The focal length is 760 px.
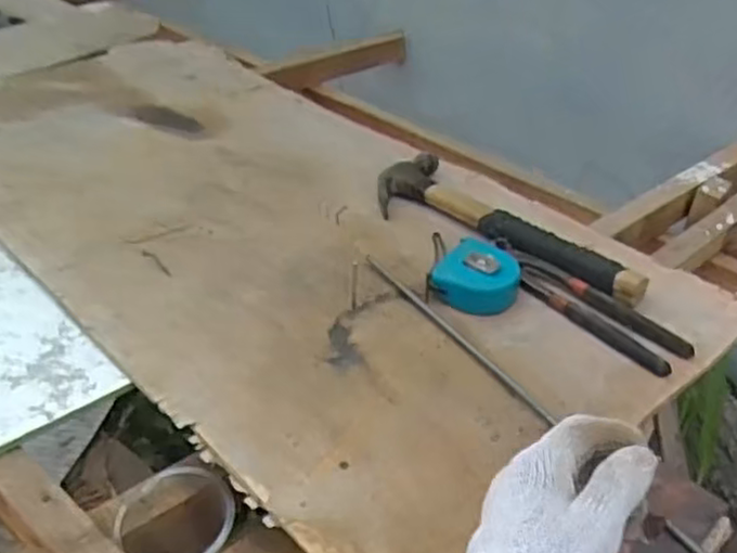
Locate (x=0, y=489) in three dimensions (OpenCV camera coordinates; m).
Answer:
(-0.272, 0.158, 0.575)

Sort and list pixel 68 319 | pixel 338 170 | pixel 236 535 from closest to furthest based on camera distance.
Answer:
pixel 236 535 < pixel 68 319 < pixel 338 170

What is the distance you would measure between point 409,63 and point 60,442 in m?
1.208

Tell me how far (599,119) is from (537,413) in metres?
0.975

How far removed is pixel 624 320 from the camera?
0.702 meters

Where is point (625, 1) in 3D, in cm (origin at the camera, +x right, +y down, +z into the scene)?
(46.0, -49.1, 134.6)

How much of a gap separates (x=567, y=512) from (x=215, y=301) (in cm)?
44.0

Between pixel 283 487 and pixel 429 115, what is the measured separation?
4.098 feet

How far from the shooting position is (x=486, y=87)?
5.230ft

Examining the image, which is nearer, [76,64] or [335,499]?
[335,499]

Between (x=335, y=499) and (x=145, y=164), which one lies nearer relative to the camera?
(x=335, y=499)

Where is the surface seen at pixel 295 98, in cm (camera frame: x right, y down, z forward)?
(-10.9, -26.5, 113.9)

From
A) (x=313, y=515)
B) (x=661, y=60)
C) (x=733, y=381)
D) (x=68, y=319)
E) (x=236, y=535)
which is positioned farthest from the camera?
(x=733, y=381)

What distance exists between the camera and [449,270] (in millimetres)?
743

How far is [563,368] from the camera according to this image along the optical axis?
676 millimetres

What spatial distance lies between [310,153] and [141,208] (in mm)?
231

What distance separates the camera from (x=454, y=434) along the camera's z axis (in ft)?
2.011

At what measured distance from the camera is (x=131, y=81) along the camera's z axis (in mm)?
1161

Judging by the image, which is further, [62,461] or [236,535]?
[62,461]

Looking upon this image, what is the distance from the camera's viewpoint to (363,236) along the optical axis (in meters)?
0.839

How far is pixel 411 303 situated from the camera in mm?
742

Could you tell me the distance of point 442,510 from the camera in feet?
1.808

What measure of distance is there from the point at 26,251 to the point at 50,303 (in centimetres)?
8.2
